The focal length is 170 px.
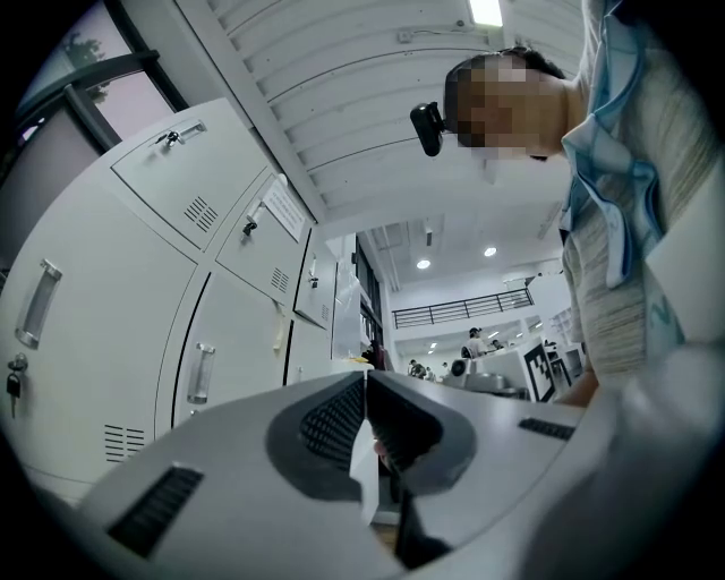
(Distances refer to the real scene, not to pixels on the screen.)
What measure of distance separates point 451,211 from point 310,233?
1.438 metres

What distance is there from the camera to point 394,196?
1.618 m

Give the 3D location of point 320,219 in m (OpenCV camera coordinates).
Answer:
(-0.462, -0.774, 1.723)

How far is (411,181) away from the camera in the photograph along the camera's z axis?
4.984ft

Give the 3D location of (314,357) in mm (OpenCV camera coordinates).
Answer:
(-182, 250, 603)

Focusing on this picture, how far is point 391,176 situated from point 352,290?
1203 millimetres

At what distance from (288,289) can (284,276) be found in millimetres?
43

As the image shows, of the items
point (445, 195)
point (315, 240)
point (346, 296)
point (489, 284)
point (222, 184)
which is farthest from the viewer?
point (489, 284)

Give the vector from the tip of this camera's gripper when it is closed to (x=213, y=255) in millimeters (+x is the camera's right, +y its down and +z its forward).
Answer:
(-332, -131, 186)

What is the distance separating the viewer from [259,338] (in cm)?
39.0

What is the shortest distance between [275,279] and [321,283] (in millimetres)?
273

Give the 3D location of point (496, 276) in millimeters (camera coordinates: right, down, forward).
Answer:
(4823, -505, 5218)

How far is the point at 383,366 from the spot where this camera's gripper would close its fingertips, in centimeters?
236.6

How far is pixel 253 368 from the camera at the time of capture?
1.132 ft

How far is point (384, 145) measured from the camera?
3.994 ft

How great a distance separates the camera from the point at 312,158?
1.293 m

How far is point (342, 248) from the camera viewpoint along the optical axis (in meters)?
2.520

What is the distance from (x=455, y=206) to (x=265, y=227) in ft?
5.559

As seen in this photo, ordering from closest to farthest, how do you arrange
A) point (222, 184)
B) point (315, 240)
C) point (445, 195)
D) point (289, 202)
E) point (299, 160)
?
point (222, 184) → point (289, 202) → point (315, 240) → point (299, 160) → point (445, 195)

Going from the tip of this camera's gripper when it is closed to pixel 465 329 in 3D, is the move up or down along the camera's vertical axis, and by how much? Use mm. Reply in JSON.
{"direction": "down", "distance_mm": 1243}

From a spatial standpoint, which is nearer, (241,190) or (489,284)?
(241,190)

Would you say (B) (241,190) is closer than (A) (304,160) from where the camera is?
Yes

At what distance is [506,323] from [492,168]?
5.534 m

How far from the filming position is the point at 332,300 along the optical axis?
0.840 meters

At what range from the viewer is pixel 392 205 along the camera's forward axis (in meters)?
1.566

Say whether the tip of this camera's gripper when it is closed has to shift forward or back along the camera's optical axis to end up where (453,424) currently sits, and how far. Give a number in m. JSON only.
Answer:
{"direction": "back", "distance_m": 0.061}

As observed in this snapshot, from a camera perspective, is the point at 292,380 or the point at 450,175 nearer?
the point at 292,380
